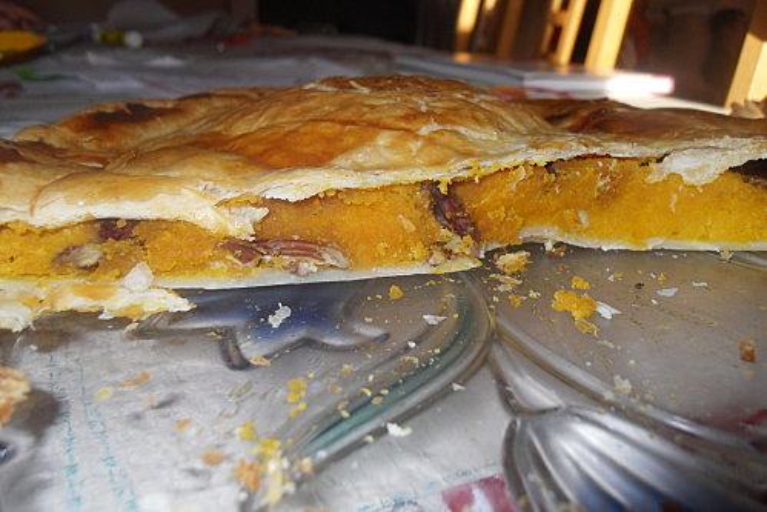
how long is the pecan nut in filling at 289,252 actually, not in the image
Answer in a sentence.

The span of the pecan nut in filling at 289,252 along its longest direction is 30 millimeters.

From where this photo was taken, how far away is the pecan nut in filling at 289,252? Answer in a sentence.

The pecan nut in filling at 289,252 is at a depth of 211 millimeters.

